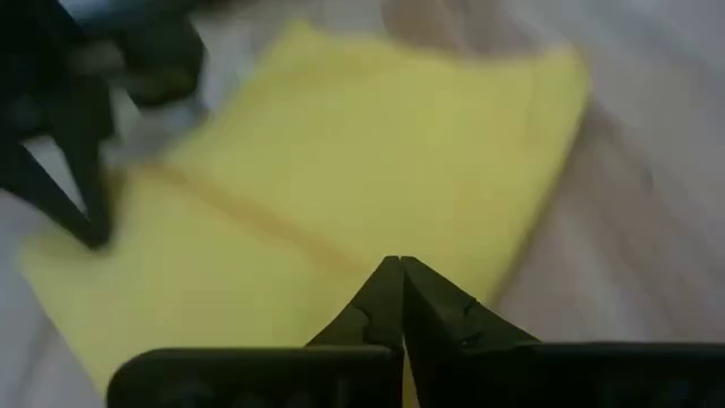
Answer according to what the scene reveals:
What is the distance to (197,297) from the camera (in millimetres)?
156

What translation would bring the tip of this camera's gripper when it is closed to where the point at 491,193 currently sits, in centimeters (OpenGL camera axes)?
(4.3, 2.4, -4.6)

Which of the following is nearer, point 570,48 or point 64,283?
point 64,283

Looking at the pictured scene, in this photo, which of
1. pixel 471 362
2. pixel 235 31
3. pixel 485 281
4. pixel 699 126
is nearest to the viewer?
pixel 471 362

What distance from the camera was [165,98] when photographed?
211 millimetres

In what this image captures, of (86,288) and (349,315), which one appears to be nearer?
(349,315)

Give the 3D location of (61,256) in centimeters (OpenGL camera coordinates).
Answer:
(-15.7, -2.6, -18.8)

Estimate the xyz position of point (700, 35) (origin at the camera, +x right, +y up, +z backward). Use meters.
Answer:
(0.174, 0.088, -0.189)

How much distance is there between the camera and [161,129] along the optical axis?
233 millimetres

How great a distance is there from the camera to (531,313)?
0.125m

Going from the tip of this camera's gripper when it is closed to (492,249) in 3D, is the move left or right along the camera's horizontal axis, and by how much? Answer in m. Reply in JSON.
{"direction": "right", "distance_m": 0.038}

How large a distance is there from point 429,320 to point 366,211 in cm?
9.4

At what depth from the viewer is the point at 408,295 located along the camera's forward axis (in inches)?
3.30

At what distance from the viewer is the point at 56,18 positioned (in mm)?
166

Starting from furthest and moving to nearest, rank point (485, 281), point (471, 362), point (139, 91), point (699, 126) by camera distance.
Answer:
point (139, 91) → point (699, 126) → point (485, 281) → point (471, 362)

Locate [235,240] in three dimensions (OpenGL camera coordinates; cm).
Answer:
(-6.0, -1.6, -17.1)

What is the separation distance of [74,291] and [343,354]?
19.7 cm

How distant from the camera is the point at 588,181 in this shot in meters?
0.152

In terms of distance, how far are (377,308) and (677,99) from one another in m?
0.185

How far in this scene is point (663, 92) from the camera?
0.562 feet

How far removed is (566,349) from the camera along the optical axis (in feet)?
0.119

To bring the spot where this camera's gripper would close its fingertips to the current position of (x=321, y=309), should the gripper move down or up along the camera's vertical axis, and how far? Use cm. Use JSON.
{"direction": "down", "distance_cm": 2.2}

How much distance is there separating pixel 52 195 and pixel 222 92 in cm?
12.5

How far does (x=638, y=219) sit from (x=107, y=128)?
0.804ft

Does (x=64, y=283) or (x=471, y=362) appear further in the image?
(x=64, y=283)

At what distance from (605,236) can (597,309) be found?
0.099 ft

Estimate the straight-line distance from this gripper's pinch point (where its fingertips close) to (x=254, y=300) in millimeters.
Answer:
73
